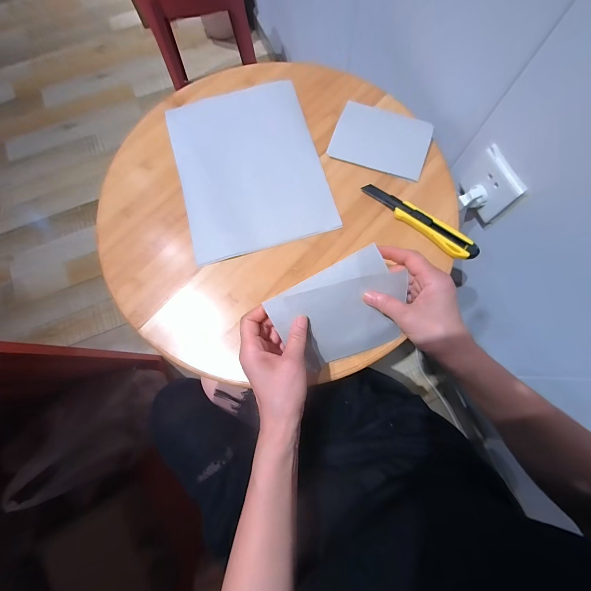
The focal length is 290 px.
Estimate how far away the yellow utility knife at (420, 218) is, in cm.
44.5
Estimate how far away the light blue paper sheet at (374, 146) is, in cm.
49.5
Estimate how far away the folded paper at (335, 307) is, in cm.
36.4
